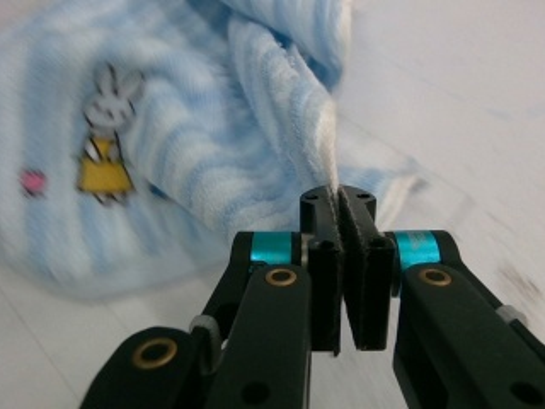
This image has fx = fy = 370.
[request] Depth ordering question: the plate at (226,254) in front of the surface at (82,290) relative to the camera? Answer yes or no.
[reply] There isn't a plate in this view.
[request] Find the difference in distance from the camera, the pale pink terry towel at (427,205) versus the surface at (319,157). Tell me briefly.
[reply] This image doesn't seem to have a pale pink terry towel in it.
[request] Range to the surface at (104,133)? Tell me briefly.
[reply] I'd say 17.8 centimeters.
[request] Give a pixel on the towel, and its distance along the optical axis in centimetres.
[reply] (191,145), 16.7 centimeters
